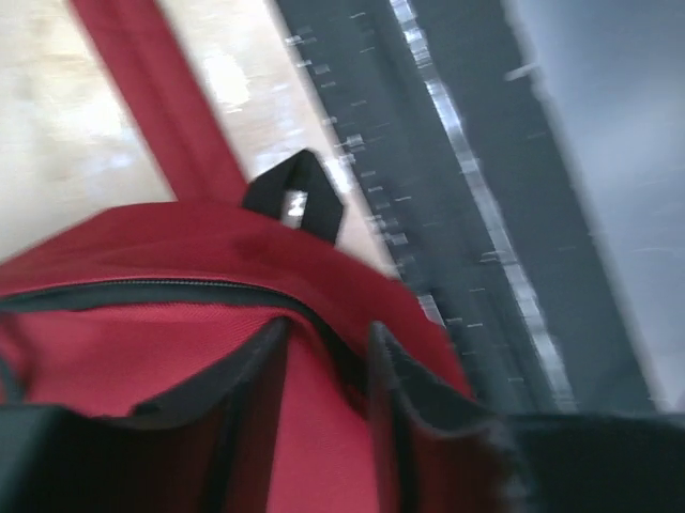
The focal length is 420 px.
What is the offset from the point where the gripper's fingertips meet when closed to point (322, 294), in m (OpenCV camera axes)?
(-0.002, -0.011, 0.018)

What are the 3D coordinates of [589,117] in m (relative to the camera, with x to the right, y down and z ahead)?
(0.128, -0.077, 0.221)

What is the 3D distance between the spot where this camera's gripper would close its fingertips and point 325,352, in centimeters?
1.2

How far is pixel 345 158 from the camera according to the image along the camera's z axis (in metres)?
0.24

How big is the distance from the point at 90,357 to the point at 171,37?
18.1 cm

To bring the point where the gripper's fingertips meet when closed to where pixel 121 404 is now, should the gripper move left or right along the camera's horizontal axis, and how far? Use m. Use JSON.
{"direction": "left", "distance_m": 0.092}

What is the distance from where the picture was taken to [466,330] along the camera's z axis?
248 mm

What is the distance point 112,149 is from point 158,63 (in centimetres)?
5.9

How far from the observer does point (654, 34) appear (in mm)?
213

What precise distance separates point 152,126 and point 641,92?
275 mm

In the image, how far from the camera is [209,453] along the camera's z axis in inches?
2.50

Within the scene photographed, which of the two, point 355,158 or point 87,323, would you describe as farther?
point 355,158

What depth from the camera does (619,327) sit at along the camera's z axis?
23.6 centimetres

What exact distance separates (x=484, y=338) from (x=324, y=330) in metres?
0.13

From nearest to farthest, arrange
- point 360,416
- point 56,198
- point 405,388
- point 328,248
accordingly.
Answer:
point 405,388 → point 360,416 → point 328,248 → point 56,198

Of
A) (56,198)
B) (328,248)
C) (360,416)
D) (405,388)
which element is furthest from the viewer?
(56,198)

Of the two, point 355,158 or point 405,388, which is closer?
point 405,388

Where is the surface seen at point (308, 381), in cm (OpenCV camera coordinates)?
(-1.6, 4.6, 15.9)

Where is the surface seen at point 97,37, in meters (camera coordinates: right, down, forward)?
(-0.148, -0.131, 0.242)

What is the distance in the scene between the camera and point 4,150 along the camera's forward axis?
259 mm

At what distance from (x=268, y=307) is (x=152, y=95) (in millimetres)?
174

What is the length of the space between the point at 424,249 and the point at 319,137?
3.50 inches

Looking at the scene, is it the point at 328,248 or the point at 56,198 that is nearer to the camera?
the point at 328,248

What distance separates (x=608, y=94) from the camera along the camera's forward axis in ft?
0.72

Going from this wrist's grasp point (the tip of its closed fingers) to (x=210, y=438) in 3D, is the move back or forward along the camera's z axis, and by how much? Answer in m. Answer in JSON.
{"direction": "back", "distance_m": 0.084}

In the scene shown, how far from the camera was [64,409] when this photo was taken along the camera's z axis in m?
0.04

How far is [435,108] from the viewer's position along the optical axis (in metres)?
0.23
